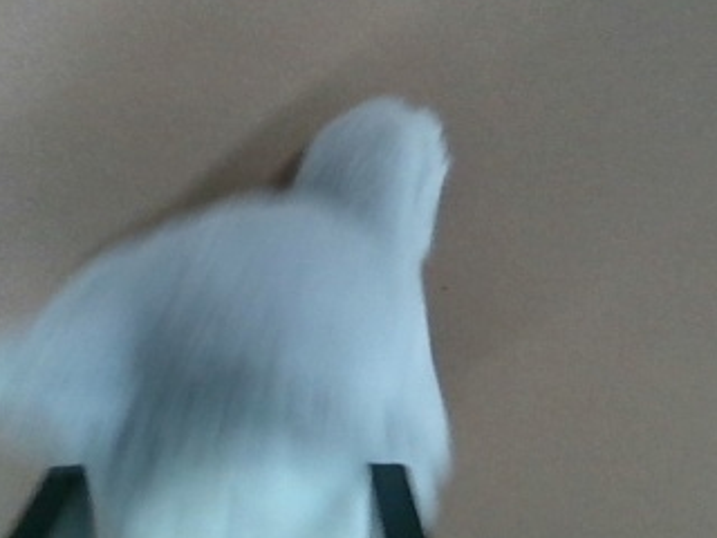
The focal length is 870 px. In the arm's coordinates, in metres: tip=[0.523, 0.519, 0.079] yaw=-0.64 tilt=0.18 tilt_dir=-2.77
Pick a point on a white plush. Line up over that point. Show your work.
White plush: at (234, 402)
Going straight down, the gripper lands at: (226, 501)
Offset right in the picture: about 0.001 m
Offset up in the picture: about 0.017 m
Picture right, in the arm's axes = (cos(yaw), sin(yaw)) = (cos(-0.64), sin(-0.64)) = (0.802, -0.597)
Picture up, in the arm's axes = (-sin(yaw), cos(yaw)) = (0.597, 0.802)
Move = offset right * picture right + offset up * picture up = 0.001 * (0.802, -0.597) + 0.017 * (0.597, 0.802) = (0.011, 0.013) m
Goal = tip + move = (0.523, 0.519) + (0.011, 0.013) = (0.534, 0.532) m
Distance to move = sqrt(0.011^2 + 0.013^2) = 0.017 m
Lined up before the move (within 0.02 m)? 0.017 < 0.02, so yes
